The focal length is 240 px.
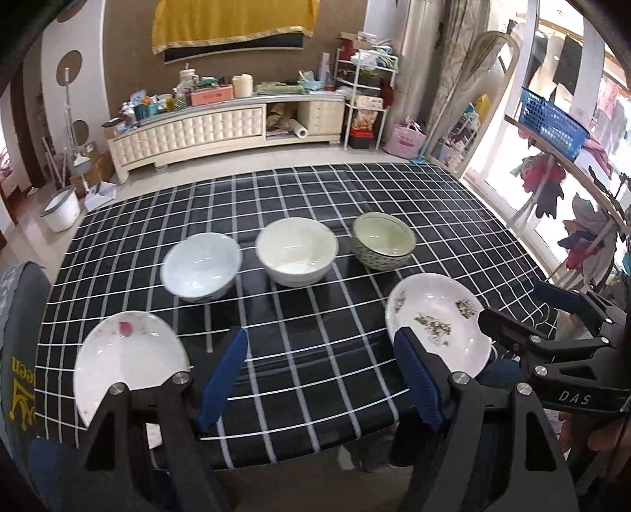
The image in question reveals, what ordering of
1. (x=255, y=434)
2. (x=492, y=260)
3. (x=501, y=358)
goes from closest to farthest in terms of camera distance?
1. (x=255, y=434)
2. (x=501, y=358)
3. (x=492, y=260)

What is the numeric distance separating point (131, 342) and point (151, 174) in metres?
1.638

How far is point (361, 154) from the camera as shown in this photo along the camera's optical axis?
171.6 cm

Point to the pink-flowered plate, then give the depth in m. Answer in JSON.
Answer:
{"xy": [130, 358], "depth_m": 0.222}

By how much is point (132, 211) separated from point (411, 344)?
615mm

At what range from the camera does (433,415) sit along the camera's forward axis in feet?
0.215

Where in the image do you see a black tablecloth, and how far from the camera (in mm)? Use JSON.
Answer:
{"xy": [355, 196], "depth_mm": 527}

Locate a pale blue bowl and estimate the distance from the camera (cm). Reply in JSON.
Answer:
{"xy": [201, 266], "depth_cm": 33.4}

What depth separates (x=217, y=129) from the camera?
134.7cm

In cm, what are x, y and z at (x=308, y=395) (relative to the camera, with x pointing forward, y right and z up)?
(25.5, -1.3, -15.4)

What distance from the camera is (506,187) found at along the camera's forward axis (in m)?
1.414

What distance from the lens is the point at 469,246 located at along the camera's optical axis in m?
0.465

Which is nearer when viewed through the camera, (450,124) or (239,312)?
(239,312)

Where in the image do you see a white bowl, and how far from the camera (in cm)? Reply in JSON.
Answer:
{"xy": [296, 252], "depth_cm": 38.2}

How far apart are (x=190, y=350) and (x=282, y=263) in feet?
0.628

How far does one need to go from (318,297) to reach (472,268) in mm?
322

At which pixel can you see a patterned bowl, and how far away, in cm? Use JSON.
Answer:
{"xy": [383, 240], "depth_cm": 41.7}

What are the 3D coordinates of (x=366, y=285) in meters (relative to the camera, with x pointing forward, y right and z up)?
(0.371, 0.074, -0.033)

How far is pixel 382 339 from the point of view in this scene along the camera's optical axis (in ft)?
1.025

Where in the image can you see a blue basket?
(552, 122)

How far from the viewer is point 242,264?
0.374 metres

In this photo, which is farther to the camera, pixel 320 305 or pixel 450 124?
pixel 450 124

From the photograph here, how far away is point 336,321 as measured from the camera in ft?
1.070
